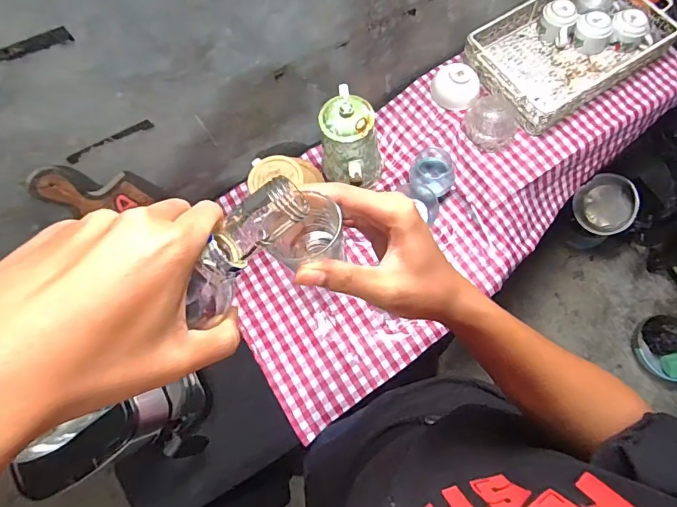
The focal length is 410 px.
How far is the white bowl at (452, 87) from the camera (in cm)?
90.3
